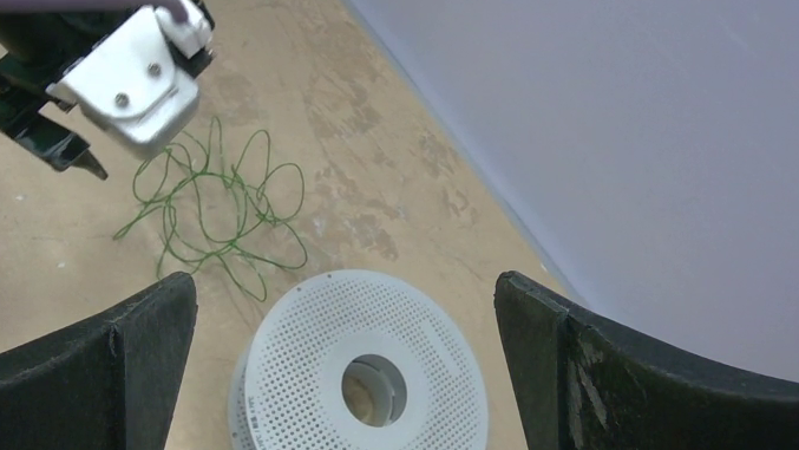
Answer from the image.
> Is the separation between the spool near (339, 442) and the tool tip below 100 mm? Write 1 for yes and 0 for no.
0
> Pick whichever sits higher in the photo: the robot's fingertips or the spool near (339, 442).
the robot's fingertips
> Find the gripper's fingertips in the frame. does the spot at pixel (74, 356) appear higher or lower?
lower
